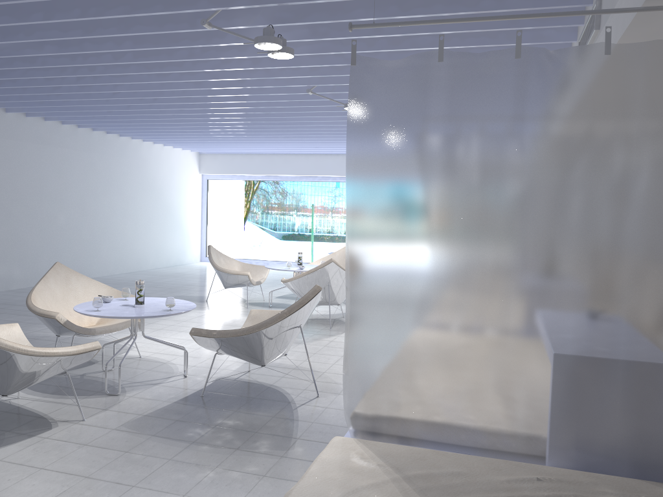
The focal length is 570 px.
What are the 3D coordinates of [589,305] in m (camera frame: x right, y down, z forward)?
(0.91, 0.20, 2.02)

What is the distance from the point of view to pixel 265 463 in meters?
2.83

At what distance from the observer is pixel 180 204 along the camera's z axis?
12.2 meters

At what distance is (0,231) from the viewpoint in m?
7.88

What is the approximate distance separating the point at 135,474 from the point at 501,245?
1.95 metres

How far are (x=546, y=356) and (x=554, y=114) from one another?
0.87 meters

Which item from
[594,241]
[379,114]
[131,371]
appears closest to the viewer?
[594,241]

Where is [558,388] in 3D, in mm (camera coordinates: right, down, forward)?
(822, 508, 2080)

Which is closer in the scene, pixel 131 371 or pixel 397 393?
pixel 397 393

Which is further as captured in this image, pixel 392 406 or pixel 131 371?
pixel 131 371

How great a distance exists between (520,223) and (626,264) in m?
0.38

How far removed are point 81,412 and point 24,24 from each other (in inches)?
104

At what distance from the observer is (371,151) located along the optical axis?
222 centimetres

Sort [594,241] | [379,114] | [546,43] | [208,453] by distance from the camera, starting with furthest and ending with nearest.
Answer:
[546,43]
[208,453]
[379,114]
[594,241]

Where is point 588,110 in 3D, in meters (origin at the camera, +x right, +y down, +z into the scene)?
(0.89, -0.48, 2.00)

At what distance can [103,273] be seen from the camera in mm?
9960

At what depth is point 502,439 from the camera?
2.15 metres

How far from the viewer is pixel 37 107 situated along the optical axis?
770 cm

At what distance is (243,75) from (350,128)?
3.41 m

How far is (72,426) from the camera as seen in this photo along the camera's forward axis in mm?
3219

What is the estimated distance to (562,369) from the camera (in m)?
2.07

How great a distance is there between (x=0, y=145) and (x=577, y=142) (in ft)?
26.1

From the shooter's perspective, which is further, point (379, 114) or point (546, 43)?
point (546, 43)
